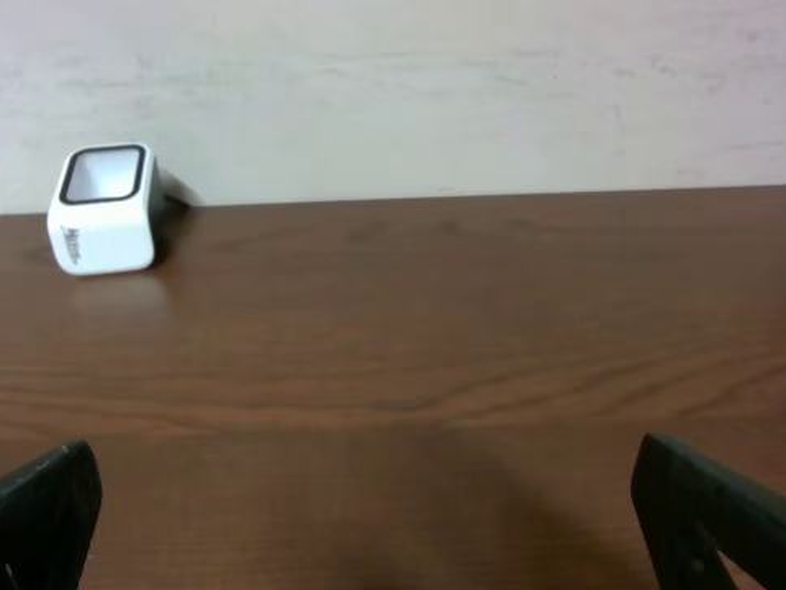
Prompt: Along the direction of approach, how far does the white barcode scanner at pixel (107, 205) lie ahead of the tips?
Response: 15.1 in

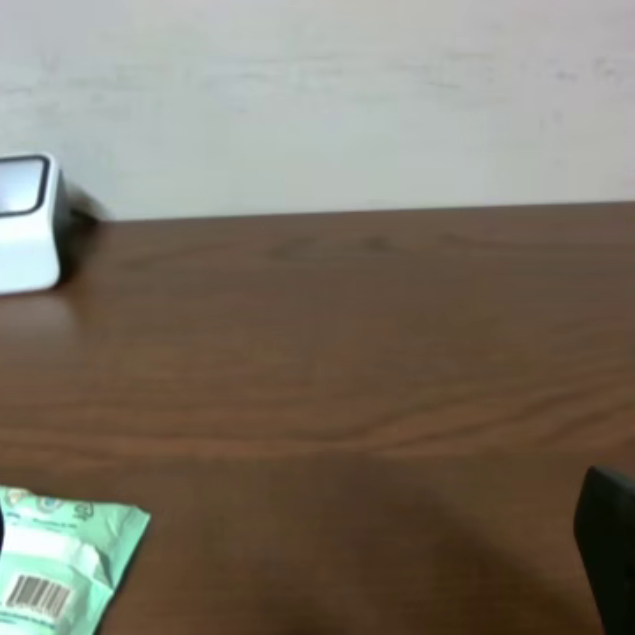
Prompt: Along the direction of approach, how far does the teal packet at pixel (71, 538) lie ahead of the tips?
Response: 4.6 in

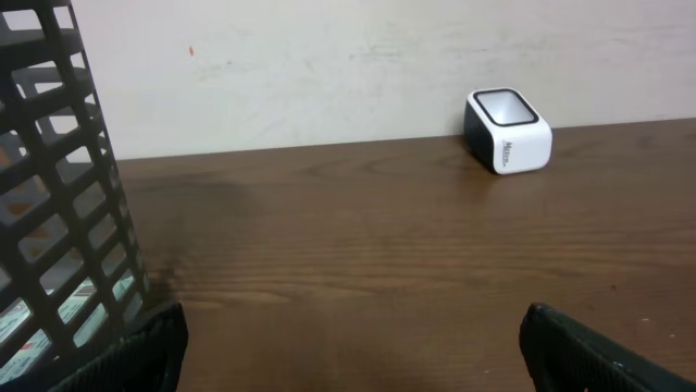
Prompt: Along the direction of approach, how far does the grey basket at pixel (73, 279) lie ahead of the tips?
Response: 3.3 in

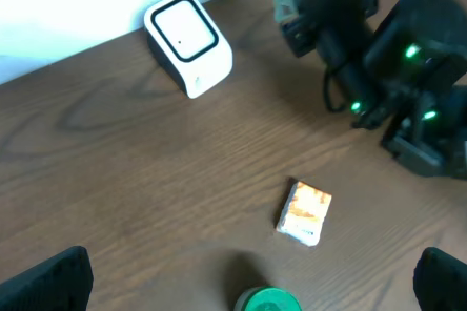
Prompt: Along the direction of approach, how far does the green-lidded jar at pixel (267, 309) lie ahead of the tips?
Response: 6.9 in

